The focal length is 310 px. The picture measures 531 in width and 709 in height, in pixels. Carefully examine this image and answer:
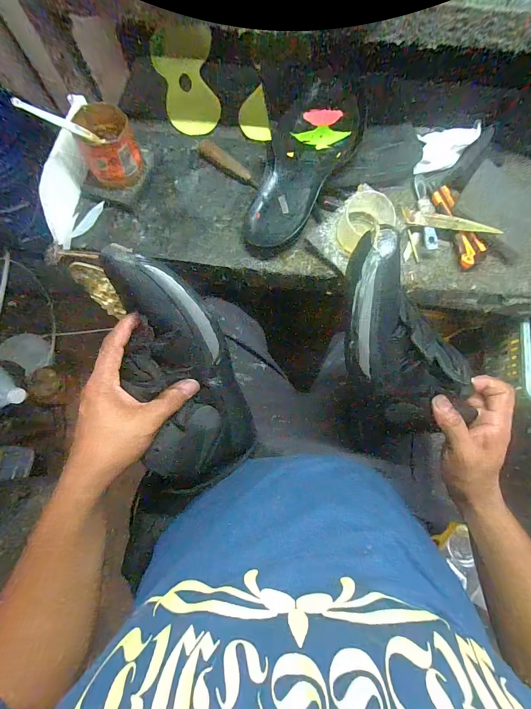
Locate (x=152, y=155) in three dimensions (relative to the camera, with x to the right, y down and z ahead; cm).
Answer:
(-19.0, -33.5, 53.0)

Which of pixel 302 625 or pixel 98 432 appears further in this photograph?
pixel 98 432

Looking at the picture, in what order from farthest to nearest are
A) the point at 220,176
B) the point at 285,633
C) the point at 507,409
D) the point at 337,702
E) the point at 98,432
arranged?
the point at 220,176 > the point at 507,409 > the point at 98,432 > the point at 285,633 > the point at 337,702

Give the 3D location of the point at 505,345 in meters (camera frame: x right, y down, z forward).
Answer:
(0.430, -0.017, 0.563)

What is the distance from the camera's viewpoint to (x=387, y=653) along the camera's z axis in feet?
0.579

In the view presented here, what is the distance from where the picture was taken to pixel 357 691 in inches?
6.29

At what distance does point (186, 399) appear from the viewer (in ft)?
1.064

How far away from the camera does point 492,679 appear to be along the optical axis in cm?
17.2

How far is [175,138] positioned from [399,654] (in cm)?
69.7

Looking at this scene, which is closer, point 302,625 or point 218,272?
point 302,625

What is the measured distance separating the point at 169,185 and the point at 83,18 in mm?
261

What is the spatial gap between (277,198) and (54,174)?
0.331 m

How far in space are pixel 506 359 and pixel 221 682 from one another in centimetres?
62.7

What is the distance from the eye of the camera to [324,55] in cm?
48.0

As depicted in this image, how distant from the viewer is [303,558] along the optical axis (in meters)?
0.362

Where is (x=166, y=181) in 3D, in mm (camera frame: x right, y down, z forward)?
(-165, -289, 526)

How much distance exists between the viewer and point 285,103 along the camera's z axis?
1.679 feet

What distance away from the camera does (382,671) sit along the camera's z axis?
0.168m

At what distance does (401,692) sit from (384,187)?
0.567 m

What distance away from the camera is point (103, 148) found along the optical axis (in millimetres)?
461

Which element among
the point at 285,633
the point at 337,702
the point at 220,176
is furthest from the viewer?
the point at 220,176

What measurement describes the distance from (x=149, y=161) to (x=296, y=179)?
25.3cm

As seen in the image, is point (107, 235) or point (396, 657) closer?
point (396, 657)
